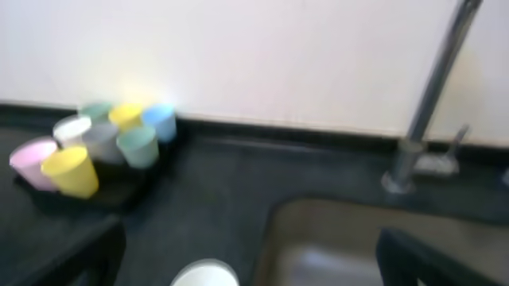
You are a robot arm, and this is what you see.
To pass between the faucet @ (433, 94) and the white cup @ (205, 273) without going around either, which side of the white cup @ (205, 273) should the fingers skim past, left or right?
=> right
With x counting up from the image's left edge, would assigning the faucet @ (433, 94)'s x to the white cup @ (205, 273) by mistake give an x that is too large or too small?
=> too large
